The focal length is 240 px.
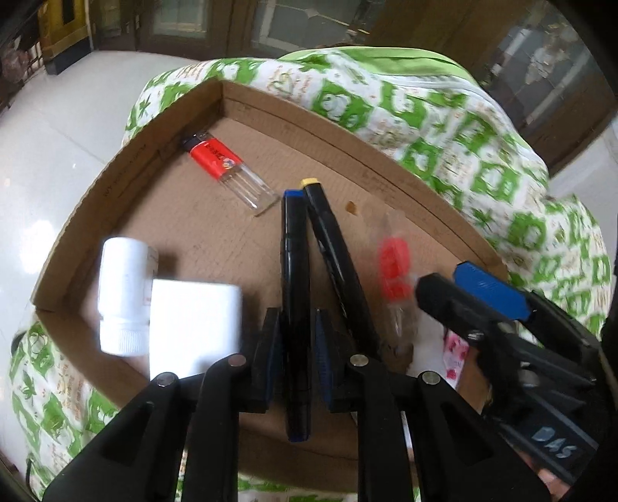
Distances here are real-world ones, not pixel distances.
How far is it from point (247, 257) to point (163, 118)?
107 mm

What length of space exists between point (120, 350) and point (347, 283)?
0.127 m

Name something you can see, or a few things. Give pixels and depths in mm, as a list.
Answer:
- shallow cardboard tray (116, 185): 108 mm
- red lighter (220, 158): 145 mm
- blue cap (296, 270): 120 mm
- yellow cap (311, 181): 153 mm

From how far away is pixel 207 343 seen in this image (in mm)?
95

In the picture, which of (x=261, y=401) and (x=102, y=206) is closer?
(x=261, y=401)

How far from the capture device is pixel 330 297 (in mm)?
144

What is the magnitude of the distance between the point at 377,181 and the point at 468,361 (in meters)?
0.173

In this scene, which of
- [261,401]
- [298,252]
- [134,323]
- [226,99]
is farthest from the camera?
[226,99]

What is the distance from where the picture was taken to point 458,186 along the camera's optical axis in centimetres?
17.3

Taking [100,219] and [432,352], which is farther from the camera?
[432,352]

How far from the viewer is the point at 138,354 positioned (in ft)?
0.283

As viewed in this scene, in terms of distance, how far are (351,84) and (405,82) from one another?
0.218 ft

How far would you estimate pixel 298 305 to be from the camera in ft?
0.371

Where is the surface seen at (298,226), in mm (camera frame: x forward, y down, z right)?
(130, -15, 1)

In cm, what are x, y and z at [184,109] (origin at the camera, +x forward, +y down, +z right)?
(12.9, -9.9, -7.7)

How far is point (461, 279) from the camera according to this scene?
12.6 cm

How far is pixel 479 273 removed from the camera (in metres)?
0.115

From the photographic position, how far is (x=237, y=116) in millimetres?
166
